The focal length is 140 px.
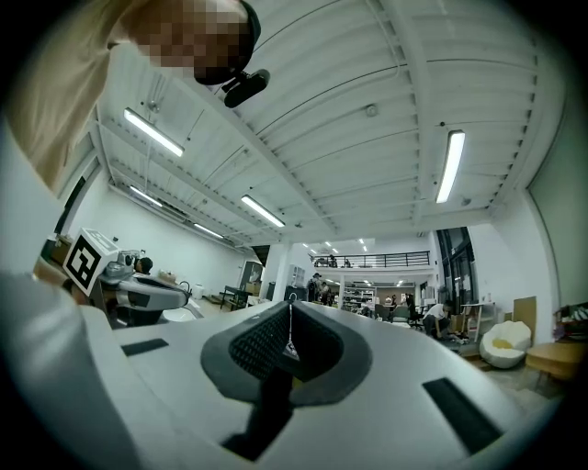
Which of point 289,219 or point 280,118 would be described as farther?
point 289,219

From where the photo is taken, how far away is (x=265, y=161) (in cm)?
180.6

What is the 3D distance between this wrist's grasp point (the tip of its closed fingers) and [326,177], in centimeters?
234.2

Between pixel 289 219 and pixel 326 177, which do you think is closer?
pixel 326 177

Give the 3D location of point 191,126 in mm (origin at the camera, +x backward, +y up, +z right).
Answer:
(-1544, 1631, -1574)

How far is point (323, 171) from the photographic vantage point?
207.2cm

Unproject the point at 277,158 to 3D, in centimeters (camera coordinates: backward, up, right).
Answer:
(-198.2, 112.7, -25.3)

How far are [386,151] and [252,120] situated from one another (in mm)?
1816

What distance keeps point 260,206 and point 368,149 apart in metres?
2.056

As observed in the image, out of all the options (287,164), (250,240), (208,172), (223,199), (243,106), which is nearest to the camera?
(243,106)

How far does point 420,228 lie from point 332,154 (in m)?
2.596

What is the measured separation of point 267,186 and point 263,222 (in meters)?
1.608

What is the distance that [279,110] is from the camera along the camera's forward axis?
4.355ft

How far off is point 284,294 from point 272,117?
391.5cm

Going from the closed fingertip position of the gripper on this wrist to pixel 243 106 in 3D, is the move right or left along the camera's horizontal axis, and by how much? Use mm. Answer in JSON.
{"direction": "left", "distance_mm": 609}

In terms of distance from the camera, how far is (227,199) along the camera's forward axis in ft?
10.848

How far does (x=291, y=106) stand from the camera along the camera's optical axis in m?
1.260

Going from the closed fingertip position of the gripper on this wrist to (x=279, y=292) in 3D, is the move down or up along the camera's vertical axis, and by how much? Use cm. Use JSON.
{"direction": "down", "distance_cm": 163.1}

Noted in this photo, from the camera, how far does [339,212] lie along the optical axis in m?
2.870

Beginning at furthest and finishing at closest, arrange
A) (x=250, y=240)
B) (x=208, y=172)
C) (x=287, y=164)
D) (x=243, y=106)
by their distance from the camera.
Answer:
(x=250, y=240), (x=208, y=172), (x=287, y=164), (x=243, y=106)

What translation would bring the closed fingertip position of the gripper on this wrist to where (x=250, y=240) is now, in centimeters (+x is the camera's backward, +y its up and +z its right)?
(-483.9, -29.3, -157.1)

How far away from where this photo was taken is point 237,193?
300.1 cm

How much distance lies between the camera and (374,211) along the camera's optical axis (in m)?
2.677

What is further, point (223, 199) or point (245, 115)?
point (223, 199)

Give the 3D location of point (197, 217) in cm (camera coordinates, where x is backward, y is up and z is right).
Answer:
(-412.8, 48.6, -321.0)

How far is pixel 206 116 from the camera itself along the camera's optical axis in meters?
1.412

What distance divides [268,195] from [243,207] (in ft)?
3.351
